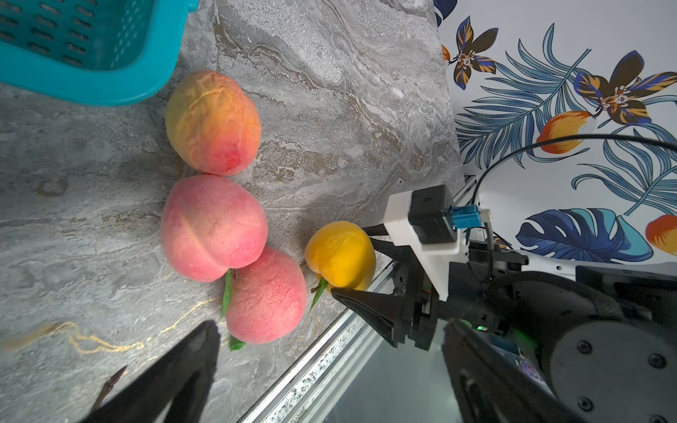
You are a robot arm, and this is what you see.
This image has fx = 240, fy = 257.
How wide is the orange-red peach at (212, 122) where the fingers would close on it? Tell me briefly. Something like 6.5 cm.
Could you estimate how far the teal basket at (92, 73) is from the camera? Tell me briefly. Depth: 9.9 cm.
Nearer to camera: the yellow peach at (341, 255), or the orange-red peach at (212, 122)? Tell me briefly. It looks like the orange-red peach is nearer.
